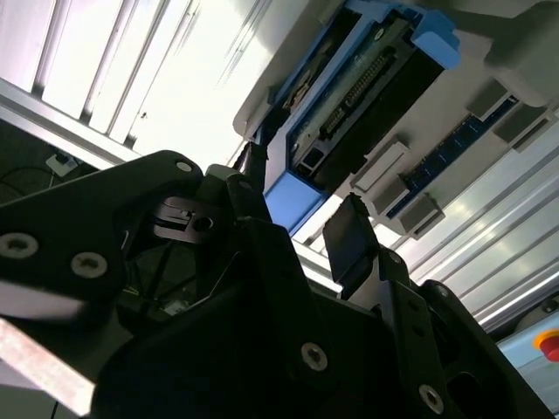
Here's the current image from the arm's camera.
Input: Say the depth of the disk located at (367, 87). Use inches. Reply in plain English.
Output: Approximately 5.0 inches.
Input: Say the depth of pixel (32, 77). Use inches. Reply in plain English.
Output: Approximately 10.9 inches.
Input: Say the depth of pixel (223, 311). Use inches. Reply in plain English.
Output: Approximately 2.9 inches.
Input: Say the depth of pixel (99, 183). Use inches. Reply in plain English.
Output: Approximately 3.2 inches.
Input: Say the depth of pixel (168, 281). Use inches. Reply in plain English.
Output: Approximately 56.8 inches.
